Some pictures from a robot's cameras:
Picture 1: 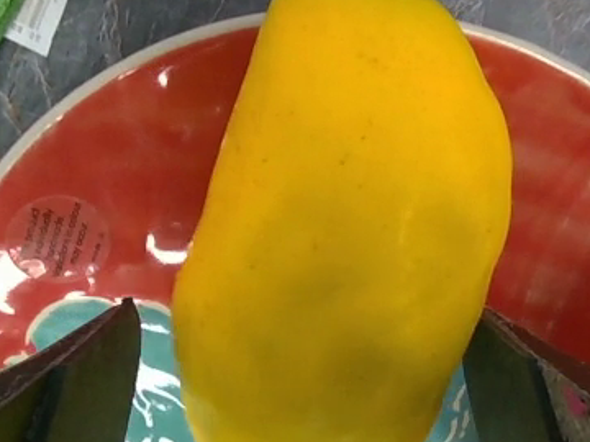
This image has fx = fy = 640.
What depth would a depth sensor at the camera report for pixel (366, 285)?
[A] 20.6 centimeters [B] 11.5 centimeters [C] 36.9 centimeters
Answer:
B
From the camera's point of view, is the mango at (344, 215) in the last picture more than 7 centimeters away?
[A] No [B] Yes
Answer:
B
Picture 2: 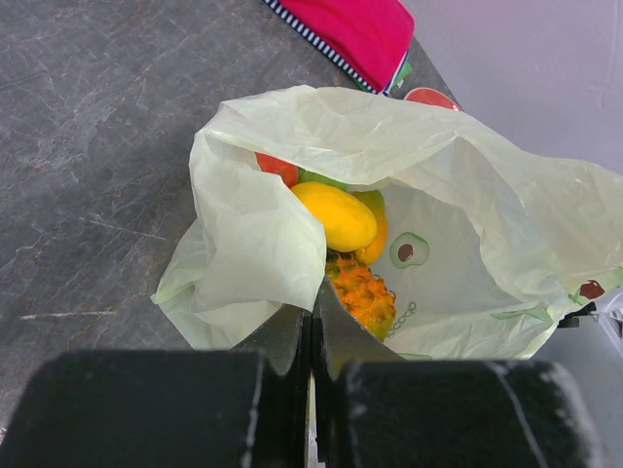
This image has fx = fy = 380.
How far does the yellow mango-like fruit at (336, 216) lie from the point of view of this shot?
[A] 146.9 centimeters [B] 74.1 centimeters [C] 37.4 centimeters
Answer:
C
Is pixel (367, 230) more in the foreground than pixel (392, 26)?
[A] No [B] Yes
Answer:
B
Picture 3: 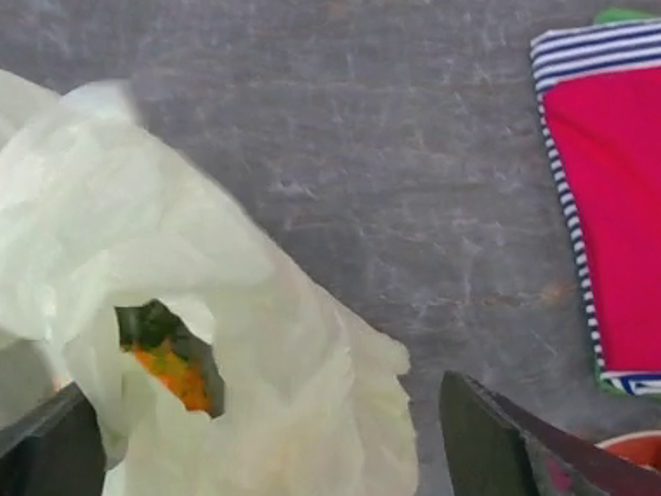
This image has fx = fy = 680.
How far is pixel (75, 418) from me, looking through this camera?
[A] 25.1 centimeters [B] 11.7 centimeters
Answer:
B
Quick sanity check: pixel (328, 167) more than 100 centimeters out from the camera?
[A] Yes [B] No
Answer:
B
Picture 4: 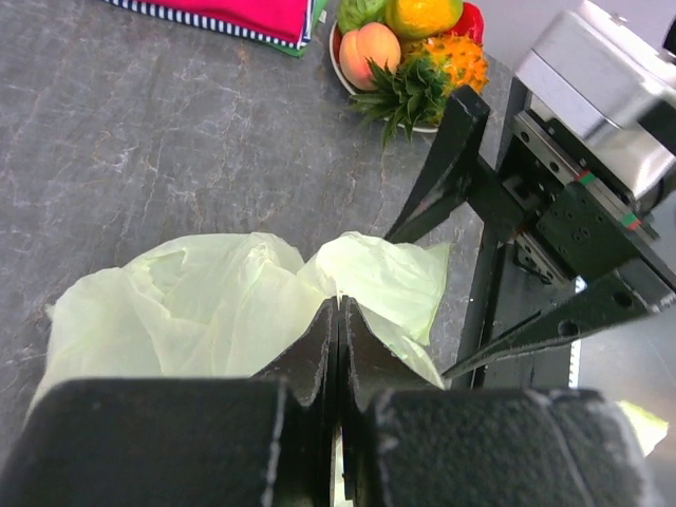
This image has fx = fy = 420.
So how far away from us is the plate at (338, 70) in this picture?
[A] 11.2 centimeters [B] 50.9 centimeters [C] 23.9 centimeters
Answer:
B
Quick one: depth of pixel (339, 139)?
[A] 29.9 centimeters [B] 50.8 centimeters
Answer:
B
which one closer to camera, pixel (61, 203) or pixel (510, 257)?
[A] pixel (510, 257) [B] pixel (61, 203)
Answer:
B
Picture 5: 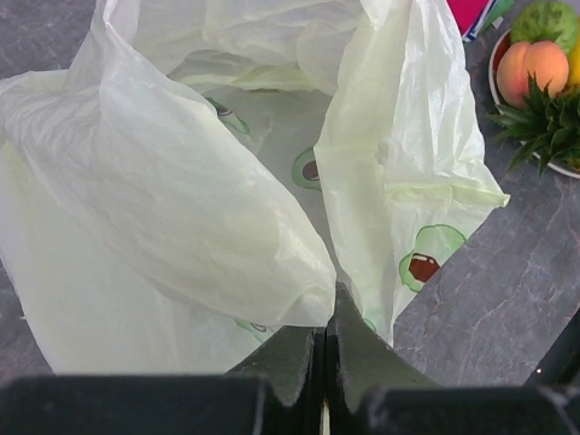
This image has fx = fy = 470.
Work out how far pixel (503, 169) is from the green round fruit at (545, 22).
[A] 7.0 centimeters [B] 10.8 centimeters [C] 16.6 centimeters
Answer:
C
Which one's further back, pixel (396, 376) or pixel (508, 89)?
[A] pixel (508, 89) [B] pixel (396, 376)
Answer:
A
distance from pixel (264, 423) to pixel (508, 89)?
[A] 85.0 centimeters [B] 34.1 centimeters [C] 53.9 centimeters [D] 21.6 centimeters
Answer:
C
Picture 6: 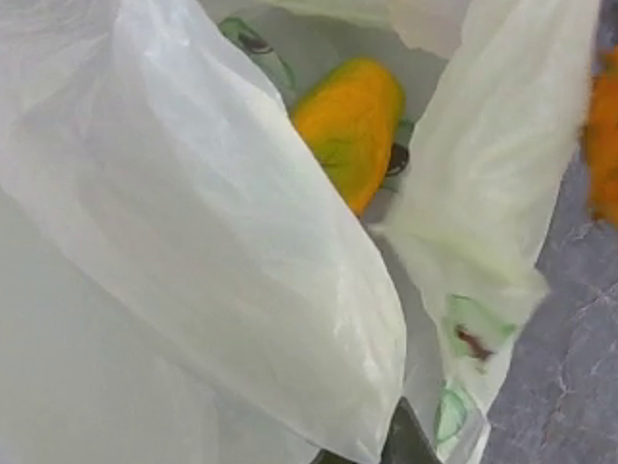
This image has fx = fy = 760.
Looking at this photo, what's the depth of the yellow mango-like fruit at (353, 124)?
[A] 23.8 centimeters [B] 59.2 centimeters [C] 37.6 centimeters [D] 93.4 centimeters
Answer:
C
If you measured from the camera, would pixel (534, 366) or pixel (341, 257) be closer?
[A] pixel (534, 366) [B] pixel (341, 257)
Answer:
B
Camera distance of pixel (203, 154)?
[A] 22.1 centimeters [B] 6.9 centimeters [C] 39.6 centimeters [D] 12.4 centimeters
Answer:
D
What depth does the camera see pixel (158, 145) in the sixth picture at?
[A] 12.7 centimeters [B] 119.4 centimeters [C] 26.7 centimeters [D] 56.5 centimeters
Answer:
A
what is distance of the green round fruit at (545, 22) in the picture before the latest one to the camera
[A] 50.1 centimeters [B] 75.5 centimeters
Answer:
A
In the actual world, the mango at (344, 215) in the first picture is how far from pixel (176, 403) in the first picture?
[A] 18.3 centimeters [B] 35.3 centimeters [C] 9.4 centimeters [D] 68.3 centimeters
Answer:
C
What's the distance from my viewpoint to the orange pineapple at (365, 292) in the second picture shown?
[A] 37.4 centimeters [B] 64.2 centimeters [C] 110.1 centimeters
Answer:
A
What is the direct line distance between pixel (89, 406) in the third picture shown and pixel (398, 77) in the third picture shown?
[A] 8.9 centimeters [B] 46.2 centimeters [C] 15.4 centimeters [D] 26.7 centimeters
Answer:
B
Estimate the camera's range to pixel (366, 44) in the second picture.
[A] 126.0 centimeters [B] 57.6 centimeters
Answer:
B
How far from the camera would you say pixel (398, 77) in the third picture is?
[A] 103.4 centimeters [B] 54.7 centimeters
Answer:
B
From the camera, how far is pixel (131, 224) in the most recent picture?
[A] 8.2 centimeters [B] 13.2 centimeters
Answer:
B
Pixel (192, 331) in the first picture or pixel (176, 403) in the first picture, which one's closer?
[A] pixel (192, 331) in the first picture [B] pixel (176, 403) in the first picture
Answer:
A
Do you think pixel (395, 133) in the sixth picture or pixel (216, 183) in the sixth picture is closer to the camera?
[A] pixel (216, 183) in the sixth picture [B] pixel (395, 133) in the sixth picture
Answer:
A
